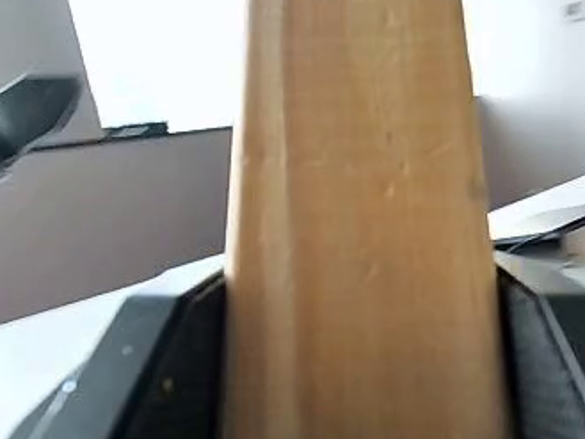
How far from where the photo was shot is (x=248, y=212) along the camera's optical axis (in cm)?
8.3

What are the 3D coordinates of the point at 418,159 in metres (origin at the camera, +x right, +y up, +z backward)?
(0.019, 0.009, -0.080)

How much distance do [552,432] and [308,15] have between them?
2.79 inches

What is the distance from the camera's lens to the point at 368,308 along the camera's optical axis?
0.075 meters

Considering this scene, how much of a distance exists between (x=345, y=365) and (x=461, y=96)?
4.4 centimetres

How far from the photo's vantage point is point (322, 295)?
77 millimetres

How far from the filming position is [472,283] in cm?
7.3

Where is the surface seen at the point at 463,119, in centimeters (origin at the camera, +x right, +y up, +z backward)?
(2.6, 1.5, -8.1)

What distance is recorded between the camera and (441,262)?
75 mm

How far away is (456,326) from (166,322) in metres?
0.038

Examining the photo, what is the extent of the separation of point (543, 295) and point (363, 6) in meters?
0.054

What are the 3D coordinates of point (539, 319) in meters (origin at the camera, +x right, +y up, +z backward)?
(0.031, -0.013, -0.064)

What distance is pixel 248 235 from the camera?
0.269ft

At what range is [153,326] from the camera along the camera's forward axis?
0.231ft

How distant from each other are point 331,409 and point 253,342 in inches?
0.57

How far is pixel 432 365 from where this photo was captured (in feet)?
0.232

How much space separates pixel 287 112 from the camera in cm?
8.5
